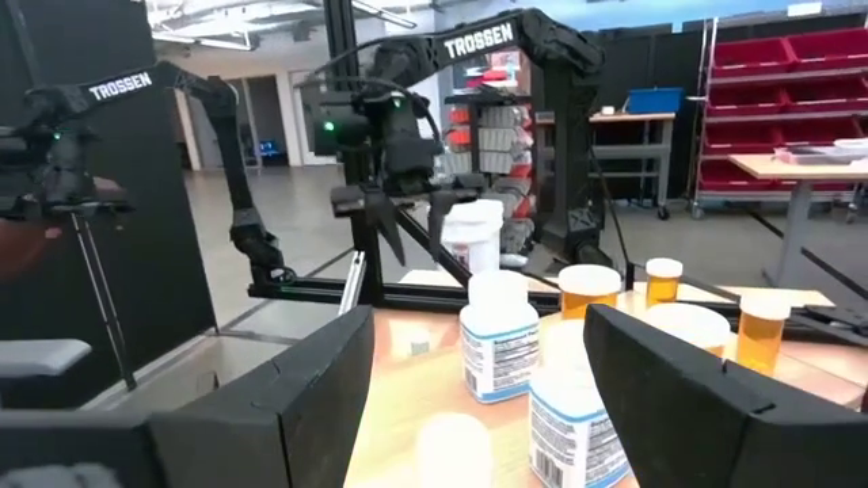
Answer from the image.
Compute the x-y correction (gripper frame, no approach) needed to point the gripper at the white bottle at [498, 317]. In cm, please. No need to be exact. 3 cm to the right, 9 cm down
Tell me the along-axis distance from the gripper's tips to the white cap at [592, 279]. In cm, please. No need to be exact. 20 cm
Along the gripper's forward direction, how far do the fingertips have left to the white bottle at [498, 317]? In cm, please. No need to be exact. 15 cm
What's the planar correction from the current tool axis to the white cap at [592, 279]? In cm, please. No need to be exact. 11 cm to the right, 8 cm down
